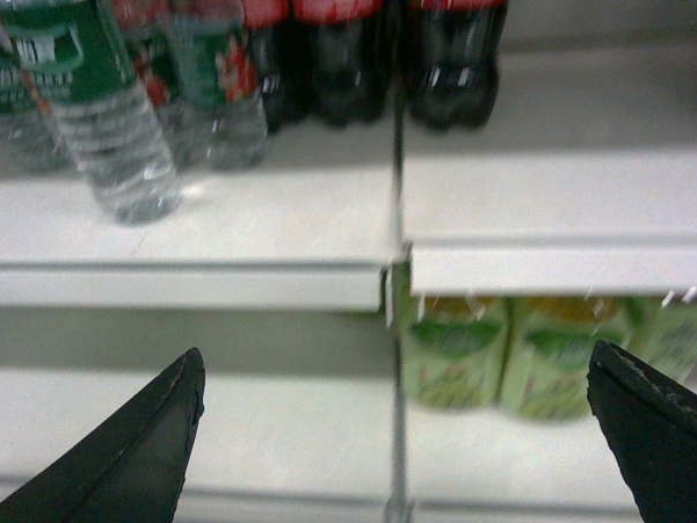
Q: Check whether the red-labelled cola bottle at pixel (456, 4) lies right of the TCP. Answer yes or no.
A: Yes.
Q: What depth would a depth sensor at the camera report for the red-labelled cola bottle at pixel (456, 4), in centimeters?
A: 33.3cm.
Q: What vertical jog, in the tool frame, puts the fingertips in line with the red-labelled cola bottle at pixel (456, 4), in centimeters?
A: 6.0cm up.
